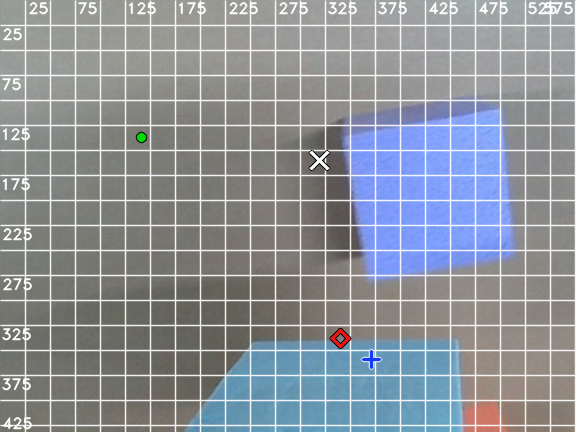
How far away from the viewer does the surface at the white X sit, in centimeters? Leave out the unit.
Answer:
31.1
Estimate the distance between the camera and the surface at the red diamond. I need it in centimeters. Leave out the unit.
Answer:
33.6
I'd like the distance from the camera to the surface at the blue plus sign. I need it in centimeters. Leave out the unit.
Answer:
16.7
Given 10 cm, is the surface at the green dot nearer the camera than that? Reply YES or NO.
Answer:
NO
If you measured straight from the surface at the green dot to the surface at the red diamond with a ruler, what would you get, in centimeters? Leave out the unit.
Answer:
13.6
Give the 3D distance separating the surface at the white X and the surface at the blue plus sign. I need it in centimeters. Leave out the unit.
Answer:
15.8
